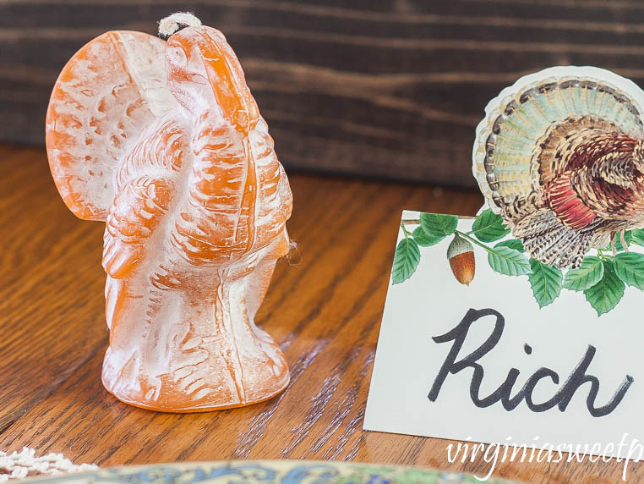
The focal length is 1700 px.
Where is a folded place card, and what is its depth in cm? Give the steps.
Pixel: (564, 287)
Endpoints: (513, 442), (628, 80)
Size in pixels = √((628 - 513)² + (442 - 80)²) = 380 px
True size ≈ 9.4 cm
Depth = focal length × true size / size in pixels = 1700 × 9.4 / 380 = 42.1 cm
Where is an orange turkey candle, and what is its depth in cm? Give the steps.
Pixel: (175, 213)
Endpoints: (141, 34), (209, 409)
Size in pixels = √((209 - 141)² + (409 - 34)²) = 381 px
True size ≈ 9.4 cm
Depth = focal length × true size / size in pixels = 1700 × 9.4 / 381 = 41.9 cm
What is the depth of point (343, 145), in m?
0.606
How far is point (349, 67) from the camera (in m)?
0.594
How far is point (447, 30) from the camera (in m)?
0.579
